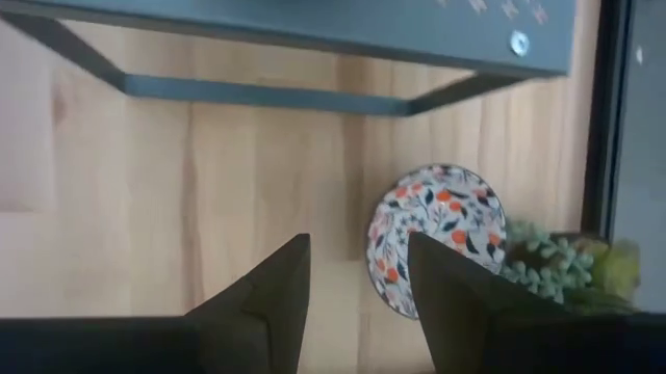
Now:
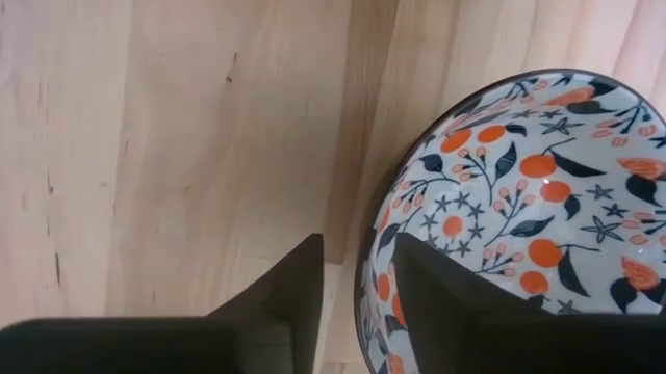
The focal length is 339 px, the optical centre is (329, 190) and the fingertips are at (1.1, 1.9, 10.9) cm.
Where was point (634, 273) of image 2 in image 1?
[492, 239]
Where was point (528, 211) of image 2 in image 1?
[447, 218]
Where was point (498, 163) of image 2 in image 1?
[426, 198]
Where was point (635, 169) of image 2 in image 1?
[477, 193]
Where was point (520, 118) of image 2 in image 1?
[425, 180]
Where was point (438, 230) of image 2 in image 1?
[404, 235]
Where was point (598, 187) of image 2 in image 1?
[470, 202]
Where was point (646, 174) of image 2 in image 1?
[482, 194]
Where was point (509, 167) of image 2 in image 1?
[431, 199]
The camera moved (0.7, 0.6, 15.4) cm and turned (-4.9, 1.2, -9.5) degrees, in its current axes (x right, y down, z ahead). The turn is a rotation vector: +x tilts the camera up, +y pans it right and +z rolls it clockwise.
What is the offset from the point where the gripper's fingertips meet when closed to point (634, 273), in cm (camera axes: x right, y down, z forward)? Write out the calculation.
Same point in image 1: (492, 239)
Lens distortion: small
With the camera's turn undone = (492, 239) rotated by (4.9, -1.2, 9.5) degrees = (474, 235)
Parallax in x = 474 - 634 = -160 px
Pixels from centre = 474 - 329 = 145 px
Depth = (focal length * move right - pixels from centre * move ahead) / parallax = (339 * 0.7 - 145 * 15.4) / (-160) = (237.3 - 2233) / (-160) = -1995.7 / (-160) = 12.5 cm
Right of the camera ≈ 11.4 cm
Down from the camera ≈ 3.1 cm
From the fingertips = (right, down, depth) - fingertips = (11.4, 3.1, 12.5) - (1.1, 1.9, 10.9) = (10.3, 1.2, 1.6) cm
Is that point where the fingertips would close? no
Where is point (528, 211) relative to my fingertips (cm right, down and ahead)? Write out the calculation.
Same point in image 1: (447, 218)
Lens distortion: small
With the camera's turn undone = (447, 218) rotated by (4.9, -1.2, 9.5) degrees = (435, 207)
Parallax in x = 435 - 528 = -93 px
Pixels from centre = 435 - 329 = 106 px
Depth = (focal length * move right - pixels from centre * move ahead) / parallax = (339 * 0.7 - 106 * 15.4) / (-93) = (237.3 - 1632.4) / (-93) = -1395.1 / (-93) = 15.0 cm
Right of the camera = (x - centre x) * depth / focal length = (528 - 329) * 15.0 / 339 = 8.8 cm
Down from the camera = (y - centre y) * depth / focal length = (211 - 190) * 15.0 / 339 = 0.9 cm
From the fingertips = (right, down, depth) - fingertips = (8.8, 0.9, 15.0) - (1.1, 1.9, 10.9) = (7.7, -1.0, 4.1) cm
Is that point where the fingertips would close? no
